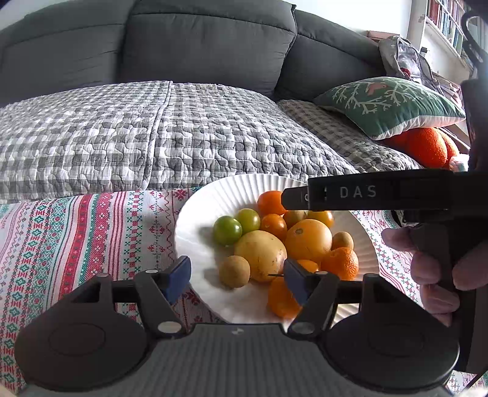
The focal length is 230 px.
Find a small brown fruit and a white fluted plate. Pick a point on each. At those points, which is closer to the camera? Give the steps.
Small brown fruit: pixel (234, 271), depth ≈ 17.3 cm
White fluted plate: pixel (198, 214), depth ≈ 22.5 cm
Depths: 17.3 < 22.5
Answer: small brown fruit
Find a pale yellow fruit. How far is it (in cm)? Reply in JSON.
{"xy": [261, 255], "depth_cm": 18.9}
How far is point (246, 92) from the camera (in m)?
0.641
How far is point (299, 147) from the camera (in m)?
0.353
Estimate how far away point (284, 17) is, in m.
0.587
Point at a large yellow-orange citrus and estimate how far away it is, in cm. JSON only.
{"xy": [308, 241], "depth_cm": 20.8}
